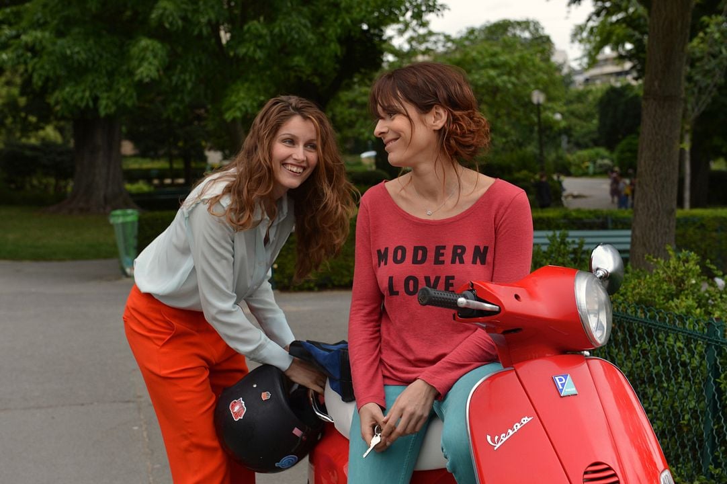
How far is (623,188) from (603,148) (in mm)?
31420

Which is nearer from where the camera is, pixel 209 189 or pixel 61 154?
pixel 209 189

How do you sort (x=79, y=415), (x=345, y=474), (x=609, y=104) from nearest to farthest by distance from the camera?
(x=345, y=474)
(x=79, y=415)
(x=609, y=104)

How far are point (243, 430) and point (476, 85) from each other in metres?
24.5

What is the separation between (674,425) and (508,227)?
7.38 feet

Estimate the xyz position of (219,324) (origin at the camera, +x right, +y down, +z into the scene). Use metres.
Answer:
(-0.45, 0.26, 2.58)

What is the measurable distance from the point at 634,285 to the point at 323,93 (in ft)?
46.6

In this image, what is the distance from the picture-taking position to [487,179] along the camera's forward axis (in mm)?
2287

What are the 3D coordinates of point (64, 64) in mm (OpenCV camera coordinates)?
(-4238, -2507, 11602)

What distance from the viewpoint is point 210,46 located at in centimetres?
1213

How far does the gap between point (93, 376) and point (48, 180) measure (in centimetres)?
3093

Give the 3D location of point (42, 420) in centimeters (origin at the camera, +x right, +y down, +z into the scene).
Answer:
(-212, 118, 541)

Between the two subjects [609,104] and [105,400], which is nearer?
[105,400]

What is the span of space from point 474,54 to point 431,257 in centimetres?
2518

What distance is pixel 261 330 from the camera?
9.72 feet

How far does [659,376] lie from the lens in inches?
157

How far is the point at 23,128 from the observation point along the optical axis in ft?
103

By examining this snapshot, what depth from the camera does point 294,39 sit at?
1152 centimetres

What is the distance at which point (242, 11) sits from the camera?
40.7 ft

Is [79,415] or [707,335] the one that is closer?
[707,335]

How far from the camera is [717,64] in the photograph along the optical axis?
66.2 ft

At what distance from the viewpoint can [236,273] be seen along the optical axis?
8.75 feet

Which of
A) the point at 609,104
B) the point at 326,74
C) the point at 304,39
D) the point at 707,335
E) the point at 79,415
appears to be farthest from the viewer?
the point at 609,104
